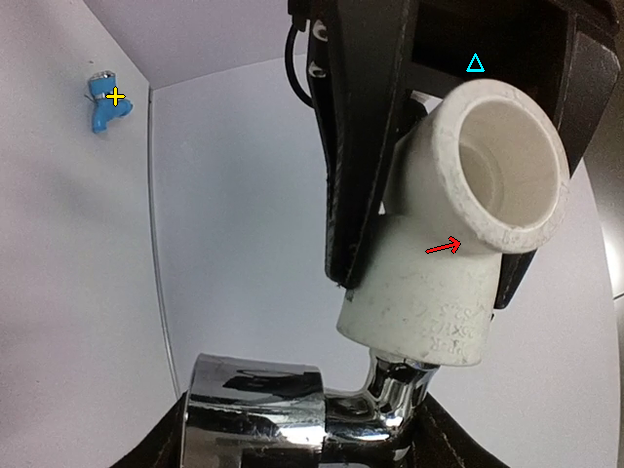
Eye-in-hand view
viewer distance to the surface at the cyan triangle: 88 millimeters
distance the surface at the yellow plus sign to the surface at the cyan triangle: 538 millimeters
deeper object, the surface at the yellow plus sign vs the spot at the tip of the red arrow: The surface at the yellow plus sign
